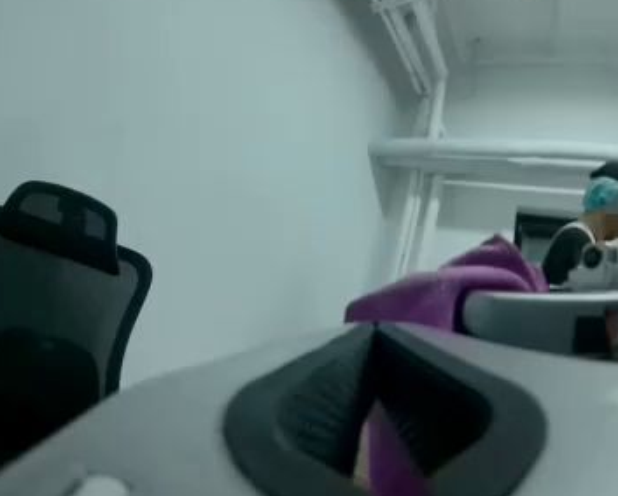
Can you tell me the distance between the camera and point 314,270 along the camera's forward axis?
6.008 ft

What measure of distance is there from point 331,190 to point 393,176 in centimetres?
87.2

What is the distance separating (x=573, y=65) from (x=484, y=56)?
0.838 metres

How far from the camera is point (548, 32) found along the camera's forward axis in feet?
3.652

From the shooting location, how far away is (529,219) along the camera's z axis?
1.707 m

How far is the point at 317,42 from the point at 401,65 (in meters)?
1.182

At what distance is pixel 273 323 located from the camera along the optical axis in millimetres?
1671

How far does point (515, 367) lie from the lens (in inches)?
2.32

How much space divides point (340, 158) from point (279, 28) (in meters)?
0.924

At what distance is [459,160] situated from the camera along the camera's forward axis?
5.227 feet

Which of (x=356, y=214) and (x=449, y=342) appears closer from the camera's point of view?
(x=449, y=342)

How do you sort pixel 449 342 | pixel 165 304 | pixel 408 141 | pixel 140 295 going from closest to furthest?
1. pixel 449 342
2. pixel 140 295
3. pixel 165 304
4. pixel 408 141

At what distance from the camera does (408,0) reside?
108.4 cm

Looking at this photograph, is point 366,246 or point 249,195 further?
point 366,246

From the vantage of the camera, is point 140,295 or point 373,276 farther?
point 373,276

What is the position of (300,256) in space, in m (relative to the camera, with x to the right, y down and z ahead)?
(-0.056, 0.057, 1.704)

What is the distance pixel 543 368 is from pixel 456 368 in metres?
0.025

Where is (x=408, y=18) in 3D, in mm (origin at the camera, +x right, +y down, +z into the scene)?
(660, -1640, 1337)

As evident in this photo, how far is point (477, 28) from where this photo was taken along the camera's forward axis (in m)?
1.448

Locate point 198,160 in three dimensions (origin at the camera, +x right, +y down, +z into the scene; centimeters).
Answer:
(-49.5, -36.7, 109.9)

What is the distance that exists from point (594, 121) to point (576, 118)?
147 mm

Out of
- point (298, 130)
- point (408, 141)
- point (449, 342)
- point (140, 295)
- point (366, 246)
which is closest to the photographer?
point (449, 342)

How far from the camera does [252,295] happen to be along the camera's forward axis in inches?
59.61
